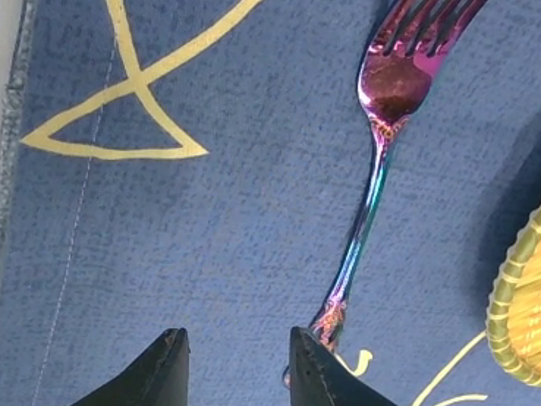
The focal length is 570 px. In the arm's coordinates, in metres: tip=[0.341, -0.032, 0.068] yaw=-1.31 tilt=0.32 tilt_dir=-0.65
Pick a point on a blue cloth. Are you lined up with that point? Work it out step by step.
Blue cloth: pixel (220, 244)
Spot straight below the gripper: (199, 234)
Error right in the image ≈ 0.007 m
Error up in the image ≈ -0.005 m
Image right, in the arm's axes = (cos(yaw), sin(yaw)) = (cos(-1.31), sin(-1.31)) = (0.258, -0.966)
Image up, in the arm's axes = (-sin(yaw), cos(yaw)) = (0.966, 0.258)
Move = error right * image right + error up * image up = 0.007 * (0.258, -0.966) + (-0.005) * (0.966, 0.258) = (-0.003, -0.008) m
Target = tip + move = (0.341, -0.032) + (-0.003, -0.008) = (0.338, -0.040) m
Length of the move = sqrt((-0.003)^2 + (-0.008)^2) = 0.009 m
Lined up (within 0.02 m)? 0.009 < 0.02, so yes
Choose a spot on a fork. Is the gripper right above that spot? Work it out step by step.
Fork: pixel (433, 10)
Spot straight below the gripper: (199, 234)
Error right in the image ≈ 0.066 m
Error up in the image ≈ 0.066 m
Image right, in the arm's axes = (cos(yaw), sin(yaw)) = (cos(-1.31), sin(-1.31)) = (0.258, -0.966)
Image up, in the arm's axes = (-sin(yaw), cos(yaw)) = (0.966, 0.258)
Move = error right * image right + error up * image up = 0.066 * (0.258, -0.966) + 0.066 * (0.966, 0.258) = (0.081, -0.047) m
Target = tip + move = (0.341, -0.032) + (0.081, -0.047) = (0.422, -0.079) m
Length of the move = sqrt(0.081^2 + (-0.047)^2) = 0.094 m
Lined up (within 0.02 m)? 0.094 >= 0.02, so no
